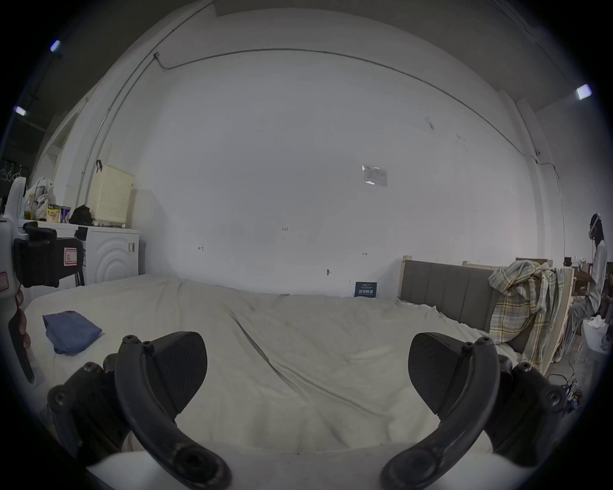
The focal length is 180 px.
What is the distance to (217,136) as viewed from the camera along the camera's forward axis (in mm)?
1264

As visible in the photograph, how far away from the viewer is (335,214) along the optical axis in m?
1.318

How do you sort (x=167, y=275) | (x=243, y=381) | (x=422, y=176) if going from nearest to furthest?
(x=243, y=381)
(x=167, y=275)
(x=422, y=176)

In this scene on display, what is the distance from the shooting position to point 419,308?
0.876 meters

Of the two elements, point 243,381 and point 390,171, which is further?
point 390,171

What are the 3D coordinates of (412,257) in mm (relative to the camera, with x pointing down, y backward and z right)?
(106, -1352, 887)

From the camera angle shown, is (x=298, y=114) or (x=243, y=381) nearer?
(x=243, y=381)

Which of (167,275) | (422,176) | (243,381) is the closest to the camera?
(243,381)

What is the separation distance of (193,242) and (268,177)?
778 mm

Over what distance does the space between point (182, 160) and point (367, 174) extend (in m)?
1.600

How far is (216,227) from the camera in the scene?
49.61 inches

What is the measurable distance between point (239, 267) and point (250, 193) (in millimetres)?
552

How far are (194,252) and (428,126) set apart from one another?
8.531 feet

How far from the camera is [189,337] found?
7.1 centimetres

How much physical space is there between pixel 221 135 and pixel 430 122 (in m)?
2.168

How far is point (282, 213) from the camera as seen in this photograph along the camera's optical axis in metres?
1.293

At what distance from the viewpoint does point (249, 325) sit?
0.644m

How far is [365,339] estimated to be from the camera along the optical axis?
23.94 inches

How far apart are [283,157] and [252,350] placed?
4.253 ft

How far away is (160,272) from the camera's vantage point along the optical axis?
122.1cm

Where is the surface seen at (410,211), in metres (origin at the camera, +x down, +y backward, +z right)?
(-0.281, -1.359, 0.877)

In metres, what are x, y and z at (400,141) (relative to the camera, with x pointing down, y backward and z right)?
(-0.965, -1.370, 0.875)
